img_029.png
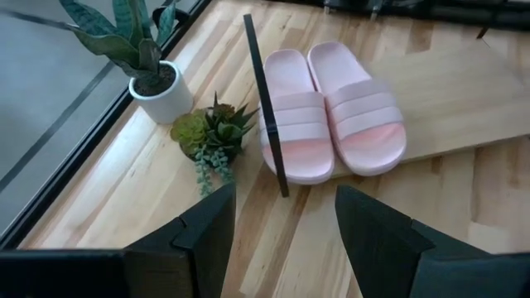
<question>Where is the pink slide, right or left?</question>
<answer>right</answer>
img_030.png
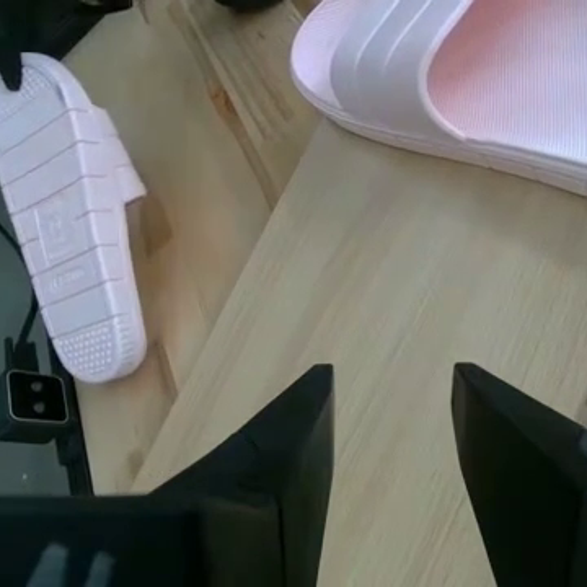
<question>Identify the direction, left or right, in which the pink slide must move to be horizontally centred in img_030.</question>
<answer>right</answer>
